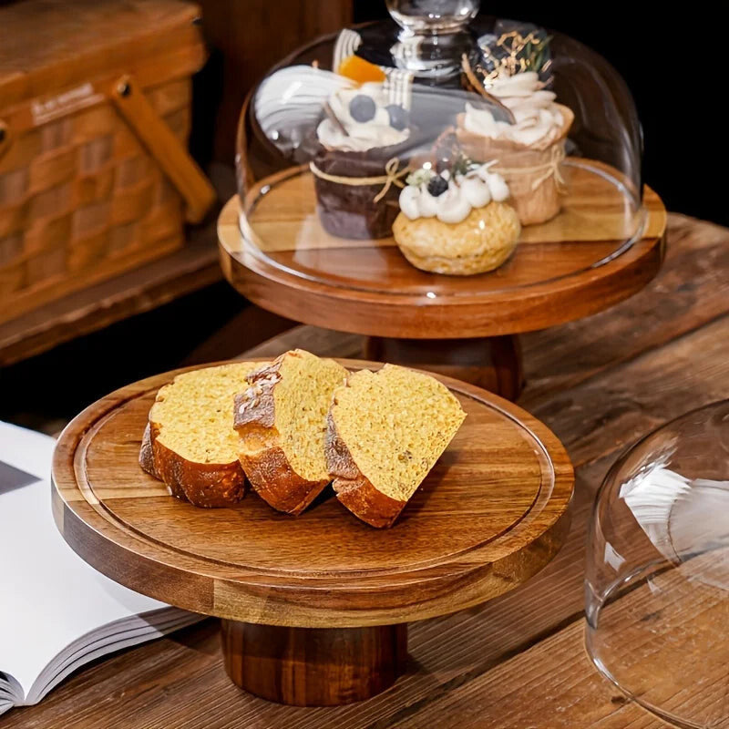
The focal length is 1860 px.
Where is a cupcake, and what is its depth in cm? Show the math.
Pixel: (521, 142)
Endpoints: (499, 73), (545, 220)
Size in the image = sqrt((545 - 499)**2 + (220 - 73)**2) = 154 px
Physical size ~ 10.2 cm
Depth = focal length * physical size / size in the image = 1860 * 10.2 / 154 = 123.2 cm
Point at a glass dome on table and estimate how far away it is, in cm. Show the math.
Pixel: (441, 131)
Endpoints: (237, 160), (638, 146)
Size in the image = sqrt((638 - 237)**2 + (160 - 146)**2) = 401 px
Physical size ~ 26.6 cm
Depth = focal length * physical size / size in the image = 1860 * 26.6 / 401 = 123.4 cm
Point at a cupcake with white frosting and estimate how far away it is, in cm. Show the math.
Pixel: (361, 161)
Endpoints: (354, 238), (368, 83)
Size in the image = sqrt((368 - 354)**2 + (238 - 83)**2) = 156 px
Physical size ~ 10.1 cm
Depth = focal length * physical size / size in the image = 1860 * 10.1 / 156 = 120.4 cm
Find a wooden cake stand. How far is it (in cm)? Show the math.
Pixel: (319, 557)
Endpoints: (71, 546), (559, 546)
Size in the image = 559 - 71 = 488 px
Physical size ~ 23.8 cm
Depth = focal length * physical size / size in the image = 1860 * 23.8 / 488 = 90.7 cm
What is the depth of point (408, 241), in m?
1.168
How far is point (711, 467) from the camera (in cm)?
93.5
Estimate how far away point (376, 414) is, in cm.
92.7
